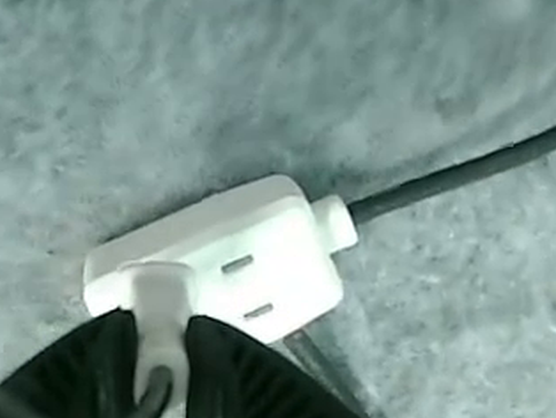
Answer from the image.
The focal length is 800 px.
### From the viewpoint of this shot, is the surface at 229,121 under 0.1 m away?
no

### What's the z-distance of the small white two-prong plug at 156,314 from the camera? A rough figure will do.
Relative to the camera, the small white two-prong plug at 156,314 sits at a depth of 0.13 m.

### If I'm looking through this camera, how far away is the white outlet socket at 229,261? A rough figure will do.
In camera coordinates, the white outlet socket at 229,261 has a depth of 0.16 m.

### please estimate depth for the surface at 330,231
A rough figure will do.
Relative to the camera, the surface at 330,231 sits at a depth of 0.17 m.

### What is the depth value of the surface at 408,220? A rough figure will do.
Looking through the camera, the surface at 408,220 is about 0.18 m away.

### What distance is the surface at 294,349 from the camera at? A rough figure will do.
Looking through the camera, the surface at 294,349 is about 0.19 m away.

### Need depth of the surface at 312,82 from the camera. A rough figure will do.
The camera's distance to the surface at 312,82 comes out to 0.16 m.

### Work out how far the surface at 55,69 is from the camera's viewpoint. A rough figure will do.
Along the camera's viewing axis, the surface at 55,69 is 0.15 m out.

